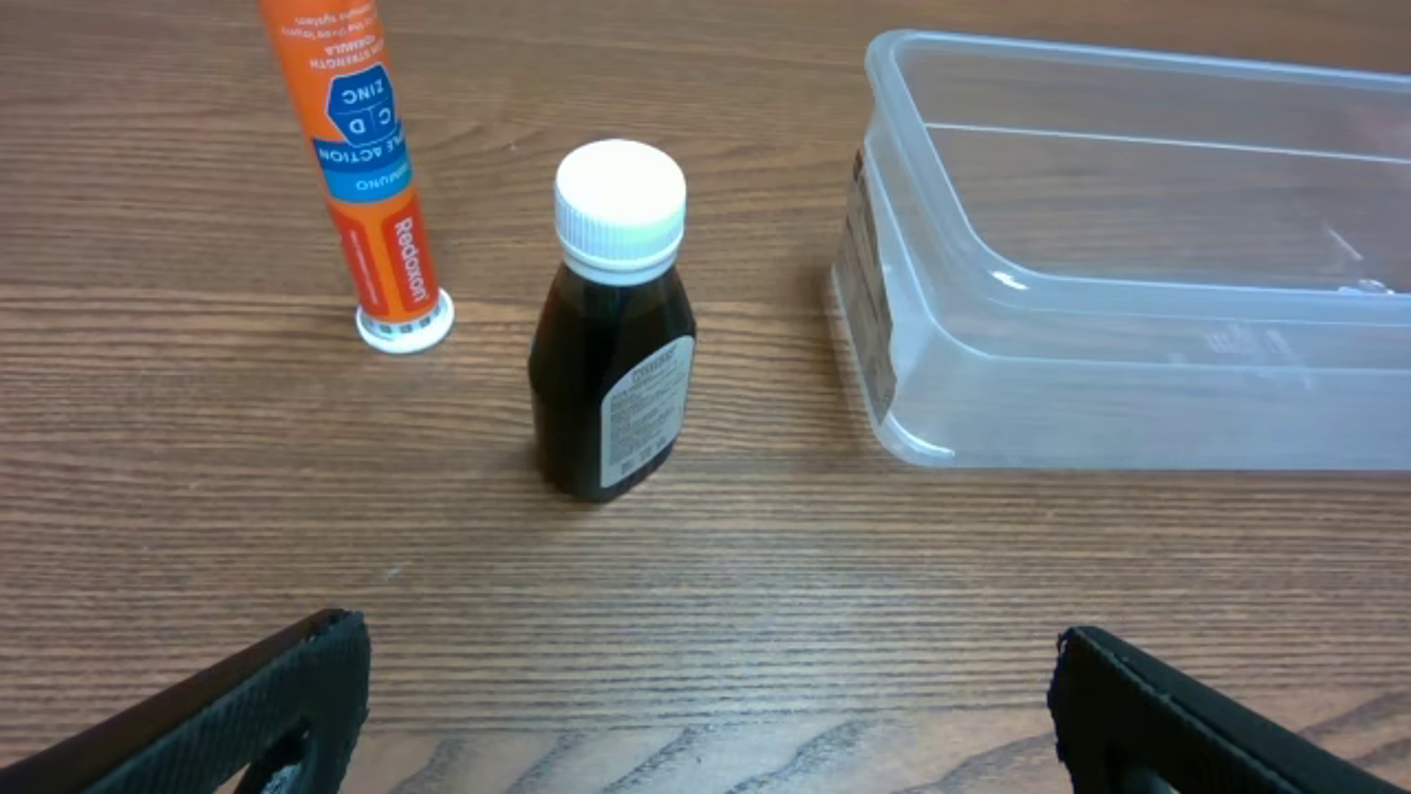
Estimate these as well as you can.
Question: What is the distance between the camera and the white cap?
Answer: approx. 15.4 centimetres

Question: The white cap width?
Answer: approx. 2.7 centimetres

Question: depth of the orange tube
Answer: approx. 19.9 centimetres

